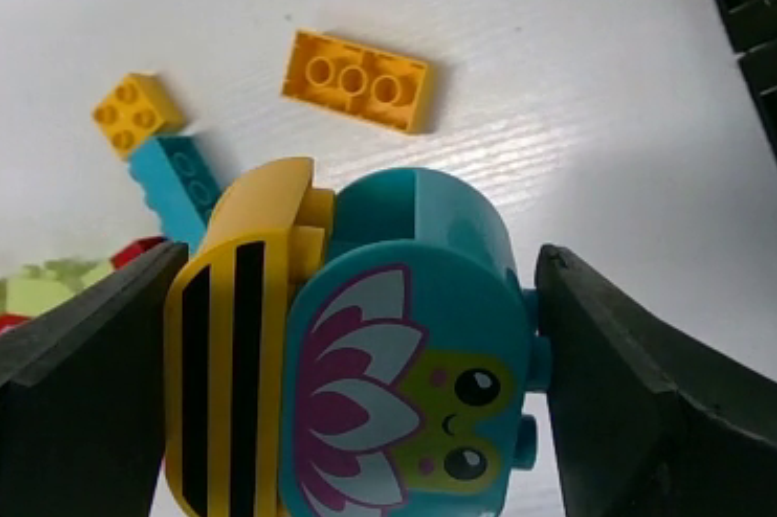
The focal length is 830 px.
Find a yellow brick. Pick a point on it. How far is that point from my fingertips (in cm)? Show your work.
Where the fingertips would meet: pixel (360, 269), depth ~ 14.9 cm
Yellow brick: pixel (139, 107), depth ~ 39.8 cm
Ahead = object depth - fingertip depth = 39.8 - 14.9 = 24.9 cm
Right of the fingertips ~ -11.7 cm
Down from the fingertips ~ -4.6 cm
Total distance = sqrt(ahead**2 + right**2 + down**2) = sqrt(24.9**2 + (-11.7)**2 + (-4.6)**2) = 27.9 cm
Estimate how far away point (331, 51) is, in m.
0.371
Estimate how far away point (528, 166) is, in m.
0.357
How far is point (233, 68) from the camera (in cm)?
40.2
